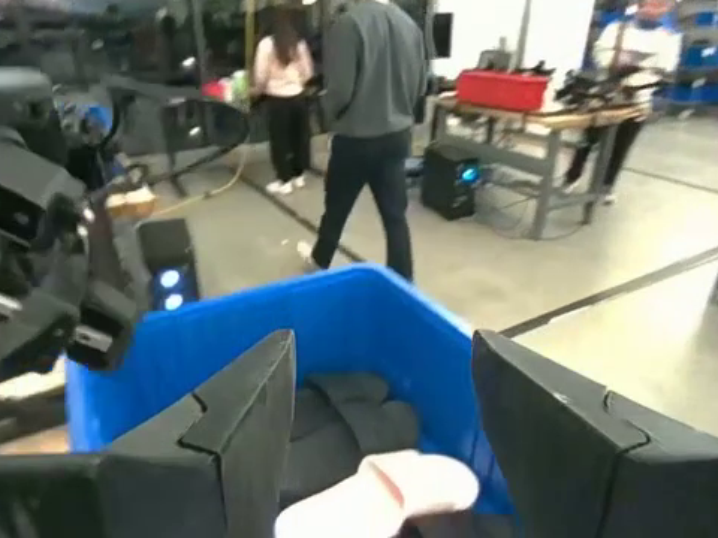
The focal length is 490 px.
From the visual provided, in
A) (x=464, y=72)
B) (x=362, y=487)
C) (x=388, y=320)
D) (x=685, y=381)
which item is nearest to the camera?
(x=362, y=487)

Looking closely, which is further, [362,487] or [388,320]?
[388,320]

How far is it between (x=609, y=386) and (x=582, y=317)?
56.2cm

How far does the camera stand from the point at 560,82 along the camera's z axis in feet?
11.97

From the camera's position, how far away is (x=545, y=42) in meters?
4.03

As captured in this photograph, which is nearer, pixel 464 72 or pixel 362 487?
pixel 362 487

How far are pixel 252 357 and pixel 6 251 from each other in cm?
29.2

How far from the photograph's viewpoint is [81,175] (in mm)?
331

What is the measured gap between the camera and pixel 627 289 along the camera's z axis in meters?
2.88

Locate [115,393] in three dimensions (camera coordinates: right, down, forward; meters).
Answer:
(-0.310, 0.159, 0.614)

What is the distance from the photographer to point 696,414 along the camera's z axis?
77.32 inches

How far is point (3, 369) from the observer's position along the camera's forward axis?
0.27m

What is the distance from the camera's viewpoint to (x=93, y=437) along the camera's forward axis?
451 millimetres

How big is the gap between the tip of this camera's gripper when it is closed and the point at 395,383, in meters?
0.67

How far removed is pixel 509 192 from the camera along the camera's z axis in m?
4.09

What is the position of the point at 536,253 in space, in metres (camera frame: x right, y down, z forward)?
(1.197, -0.107, 3.322)

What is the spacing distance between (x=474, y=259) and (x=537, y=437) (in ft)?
10.63

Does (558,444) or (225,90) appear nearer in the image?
(558,444)

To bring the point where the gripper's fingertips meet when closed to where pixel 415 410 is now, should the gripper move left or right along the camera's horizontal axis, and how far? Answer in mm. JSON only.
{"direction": "right", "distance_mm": 73}

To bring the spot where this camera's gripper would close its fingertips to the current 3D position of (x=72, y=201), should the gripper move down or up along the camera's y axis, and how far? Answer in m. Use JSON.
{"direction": "up", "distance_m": 0.062}

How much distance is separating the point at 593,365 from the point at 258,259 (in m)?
2.10

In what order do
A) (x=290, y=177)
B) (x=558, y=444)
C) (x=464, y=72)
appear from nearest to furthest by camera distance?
(x=558, y=444) < (x=464, y=72) < (x=290, y=177)

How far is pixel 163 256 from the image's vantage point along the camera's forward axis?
206.1 centimetres

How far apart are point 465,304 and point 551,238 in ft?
3.86

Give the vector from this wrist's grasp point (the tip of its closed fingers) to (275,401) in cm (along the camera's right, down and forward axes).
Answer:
(-2.2, 0.4, -2.9)

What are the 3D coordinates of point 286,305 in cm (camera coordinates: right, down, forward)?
(-10.6, 5.3, 71.4)

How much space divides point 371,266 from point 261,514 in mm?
689
